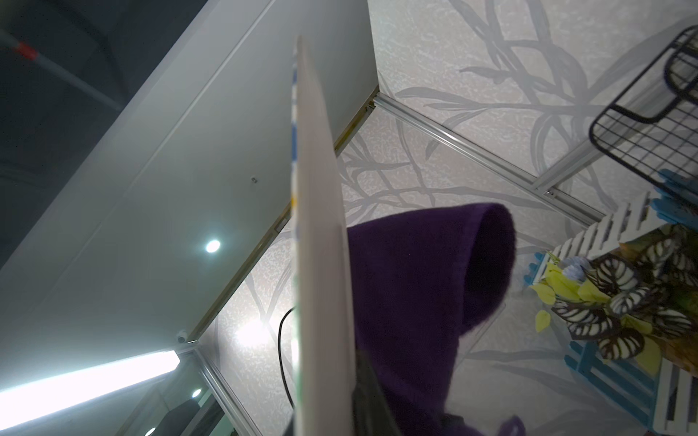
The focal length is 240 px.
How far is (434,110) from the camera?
72.9 centimetres

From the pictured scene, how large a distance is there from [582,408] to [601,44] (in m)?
0.691

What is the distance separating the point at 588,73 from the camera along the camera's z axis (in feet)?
1.315

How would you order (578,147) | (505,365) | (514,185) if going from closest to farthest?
(578,147)
(505,365)
(514,185)

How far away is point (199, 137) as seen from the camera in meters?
1.567

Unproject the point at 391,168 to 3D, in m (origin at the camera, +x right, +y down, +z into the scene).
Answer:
(0.167, -0.157, 0.810)

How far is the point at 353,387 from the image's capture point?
0.252 ft

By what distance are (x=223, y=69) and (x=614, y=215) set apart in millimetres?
1769

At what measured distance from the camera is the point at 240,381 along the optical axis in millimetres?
781

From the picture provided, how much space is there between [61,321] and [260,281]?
1.703 metres

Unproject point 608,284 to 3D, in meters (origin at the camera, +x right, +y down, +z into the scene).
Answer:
(0.406, 0.092, 0.371)

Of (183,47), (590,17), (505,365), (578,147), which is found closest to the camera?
(590,17)

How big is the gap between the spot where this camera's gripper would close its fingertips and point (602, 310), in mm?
503

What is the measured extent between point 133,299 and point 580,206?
8.487 feet

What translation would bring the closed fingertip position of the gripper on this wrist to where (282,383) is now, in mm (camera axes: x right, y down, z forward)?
(-185, 416, 656)

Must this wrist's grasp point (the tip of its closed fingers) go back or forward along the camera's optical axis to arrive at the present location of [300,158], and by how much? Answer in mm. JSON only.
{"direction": "back", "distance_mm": 30}

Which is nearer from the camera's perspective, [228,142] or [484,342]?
[484,342]

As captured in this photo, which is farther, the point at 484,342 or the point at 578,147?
the point at 484,342

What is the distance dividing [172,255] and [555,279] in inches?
89.02

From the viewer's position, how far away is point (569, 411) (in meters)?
0.561

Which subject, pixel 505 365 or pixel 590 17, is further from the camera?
pixel 505 365

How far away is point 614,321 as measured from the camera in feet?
1.189

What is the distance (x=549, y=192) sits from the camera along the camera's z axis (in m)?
0.639

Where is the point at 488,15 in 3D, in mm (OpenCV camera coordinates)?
(261, -338, 433)

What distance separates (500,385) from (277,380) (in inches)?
24.29

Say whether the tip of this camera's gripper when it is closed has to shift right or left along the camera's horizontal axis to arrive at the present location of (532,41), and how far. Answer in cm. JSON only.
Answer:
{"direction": "right", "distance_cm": 32.3}

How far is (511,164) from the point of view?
0.681 metres
